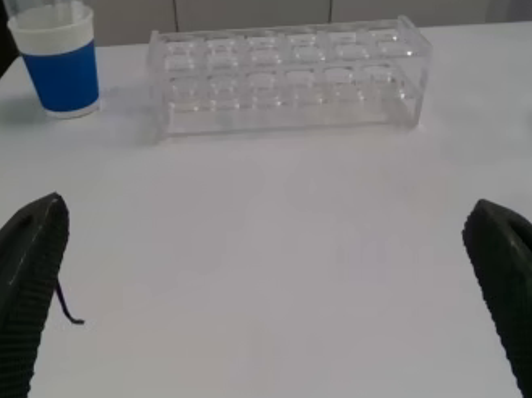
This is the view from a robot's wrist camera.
Please check if the paper cup seen at (x=52, y=29)'s width goes beyond 16 cm.
no
